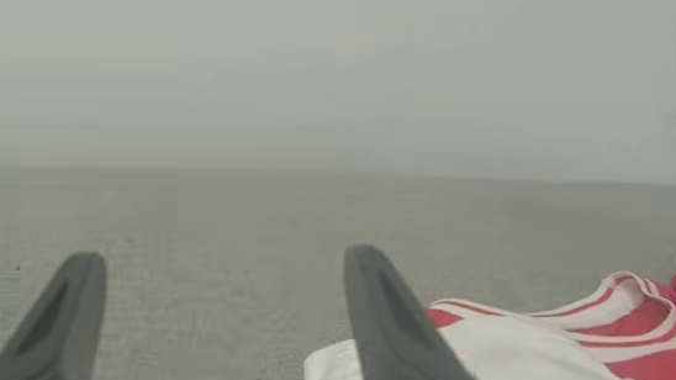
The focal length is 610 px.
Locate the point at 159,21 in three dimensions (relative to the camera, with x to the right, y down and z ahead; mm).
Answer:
(-167, -158, 558)

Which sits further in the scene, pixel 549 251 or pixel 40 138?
pixel 40 138

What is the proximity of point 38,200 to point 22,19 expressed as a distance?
9.43 inches

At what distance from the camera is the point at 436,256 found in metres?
0.39

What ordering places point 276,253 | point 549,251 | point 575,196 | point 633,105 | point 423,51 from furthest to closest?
point 633,105 > point 423,51 > point 575,196 > point 549,251 > point 276,253

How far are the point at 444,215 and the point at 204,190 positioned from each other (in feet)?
0.57

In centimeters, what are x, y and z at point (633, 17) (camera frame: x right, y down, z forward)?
(33.3, -19.5, 74.4)

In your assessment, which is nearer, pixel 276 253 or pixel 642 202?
pixel 276 253

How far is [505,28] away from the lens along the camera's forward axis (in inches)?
27.23

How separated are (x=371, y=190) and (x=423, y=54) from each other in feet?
0.84

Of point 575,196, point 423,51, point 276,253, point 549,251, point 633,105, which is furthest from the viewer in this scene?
point 633,105

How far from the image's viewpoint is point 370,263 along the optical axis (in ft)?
0.33

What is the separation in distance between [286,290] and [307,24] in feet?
1.17

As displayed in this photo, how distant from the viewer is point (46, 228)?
0.33 m

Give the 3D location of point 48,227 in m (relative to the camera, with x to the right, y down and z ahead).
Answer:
(-0.169, 0.022, 0.335)

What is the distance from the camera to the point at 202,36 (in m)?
0.58

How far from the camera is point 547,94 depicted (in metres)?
0.75

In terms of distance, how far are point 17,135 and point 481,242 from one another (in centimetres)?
44.1

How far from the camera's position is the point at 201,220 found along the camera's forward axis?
1.234 feet

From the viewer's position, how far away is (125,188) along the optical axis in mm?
399

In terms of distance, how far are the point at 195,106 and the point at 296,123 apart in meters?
0.11

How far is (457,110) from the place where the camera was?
0.72 metres

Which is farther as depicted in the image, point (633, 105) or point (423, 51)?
point (633, 105)
